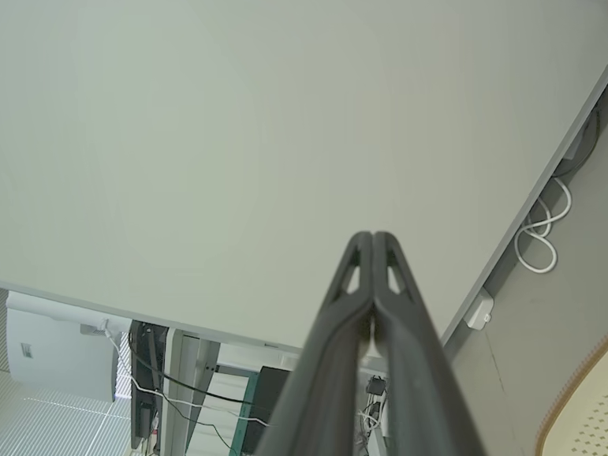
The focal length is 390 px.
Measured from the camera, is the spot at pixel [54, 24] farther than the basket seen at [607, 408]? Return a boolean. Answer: true
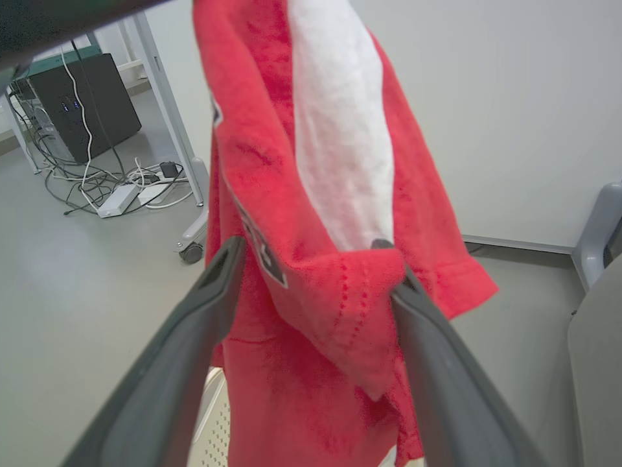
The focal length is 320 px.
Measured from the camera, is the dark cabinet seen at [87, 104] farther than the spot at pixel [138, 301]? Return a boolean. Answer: true
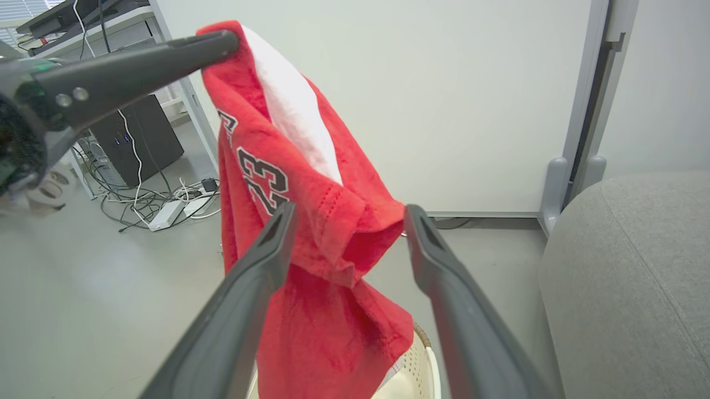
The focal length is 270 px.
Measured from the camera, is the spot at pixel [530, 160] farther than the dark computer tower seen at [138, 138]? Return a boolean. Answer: false
